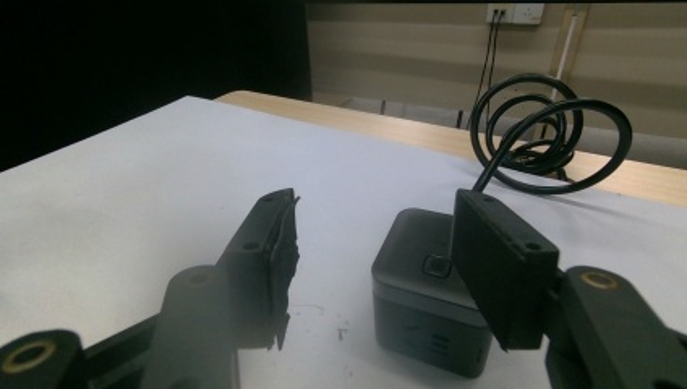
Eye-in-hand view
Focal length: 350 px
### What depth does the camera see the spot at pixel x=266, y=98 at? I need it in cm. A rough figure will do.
60

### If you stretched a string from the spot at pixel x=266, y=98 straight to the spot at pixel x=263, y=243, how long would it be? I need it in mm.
561

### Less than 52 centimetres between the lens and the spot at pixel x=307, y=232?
yes

